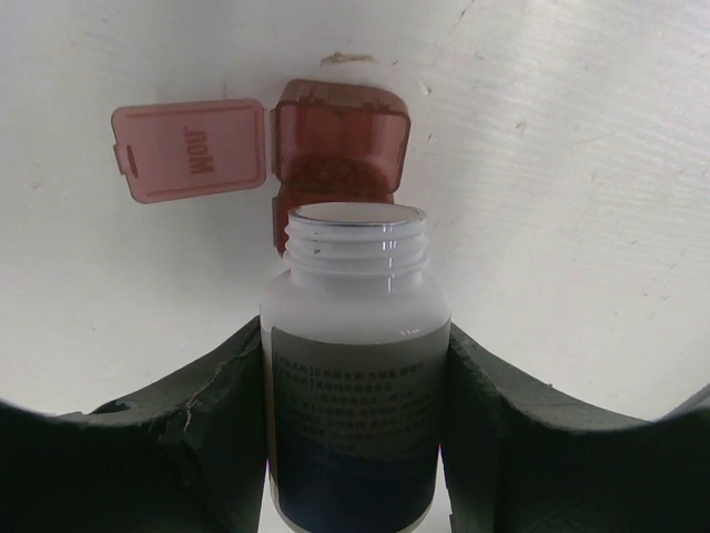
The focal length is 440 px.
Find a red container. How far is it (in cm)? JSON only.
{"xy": [341, 136], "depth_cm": 12.6}
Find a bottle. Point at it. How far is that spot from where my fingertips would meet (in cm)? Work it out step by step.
Where the fingertips would meet: pixel (355, 323), depth ≈ 14.9 cm
Bottle: pixel (356, 321), depth ≈ 9.6 cm
Forward = object depth - fingertip depth = 9.6 - 14.9 = -5.3 cm
Right of the fingertips ≈ 0.0 cm
Down from the fingertips ≈ -0.7 cm
Total distance = √(forward² + right² + down²) = √((-5.3)² + 0.0² + (-0.7)²) = 5.3 cm
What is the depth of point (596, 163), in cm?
15.2
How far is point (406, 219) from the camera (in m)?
0.10
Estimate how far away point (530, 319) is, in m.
0.21
